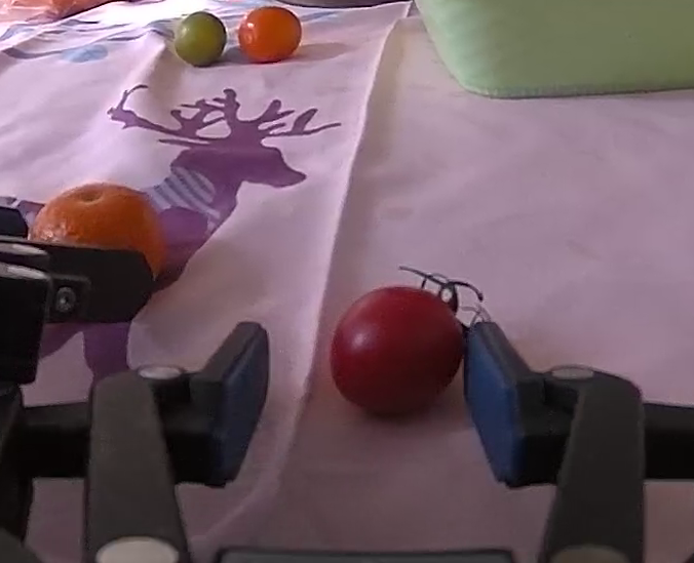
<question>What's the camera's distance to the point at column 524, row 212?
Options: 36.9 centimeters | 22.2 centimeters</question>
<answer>22.2 centimeters</answer>
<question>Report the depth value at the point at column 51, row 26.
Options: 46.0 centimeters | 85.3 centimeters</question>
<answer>46.0 centimeters</answer>
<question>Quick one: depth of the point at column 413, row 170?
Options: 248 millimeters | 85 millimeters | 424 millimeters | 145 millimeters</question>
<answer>248 millimeters</answer>
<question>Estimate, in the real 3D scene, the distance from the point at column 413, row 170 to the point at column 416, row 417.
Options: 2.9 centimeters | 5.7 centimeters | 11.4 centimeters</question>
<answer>11.4 centimeters</answer>
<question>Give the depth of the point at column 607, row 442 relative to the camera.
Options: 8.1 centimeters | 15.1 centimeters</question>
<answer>8.1 centimeters</answer>
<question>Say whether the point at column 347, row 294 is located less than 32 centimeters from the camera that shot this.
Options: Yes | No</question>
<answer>Yes</answer>
